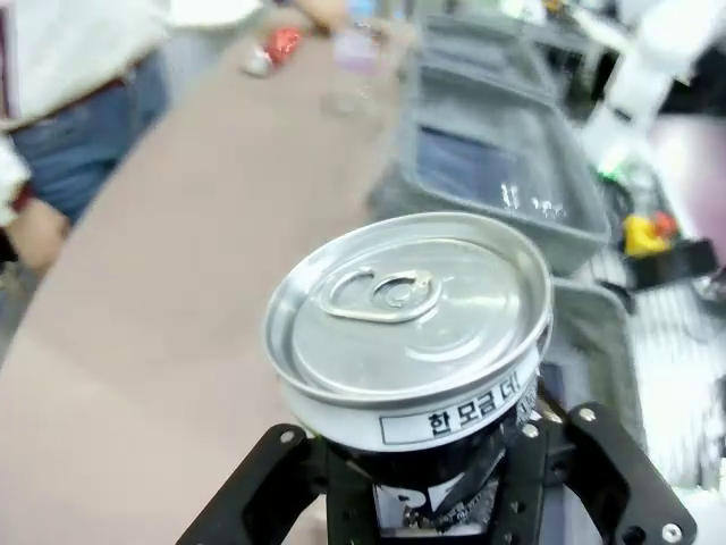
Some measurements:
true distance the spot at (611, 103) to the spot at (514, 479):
86.1 centimeters
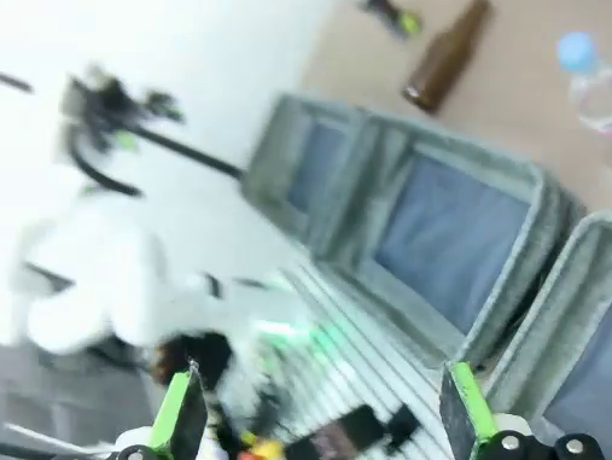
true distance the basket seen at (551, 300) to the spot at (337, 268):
30.9 centimeters
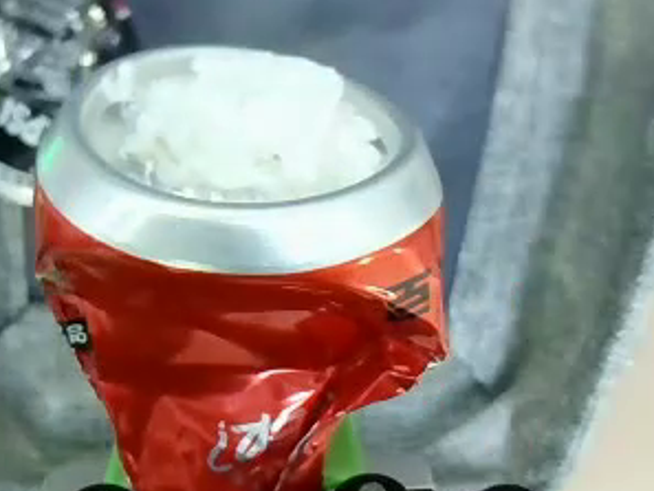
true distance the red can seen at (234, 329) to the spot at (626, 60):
18.8 centimeters
